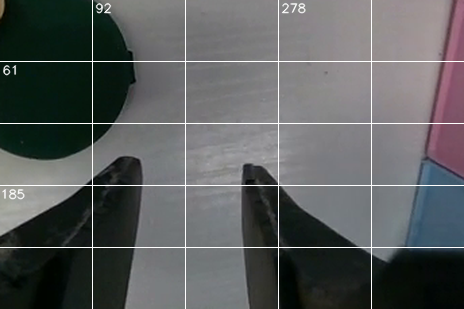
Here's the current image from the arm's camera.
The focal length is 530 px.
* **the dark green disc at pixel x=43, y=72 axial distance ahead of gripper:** 28 mm
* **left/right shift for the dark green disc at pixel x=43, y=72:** 44 mm left
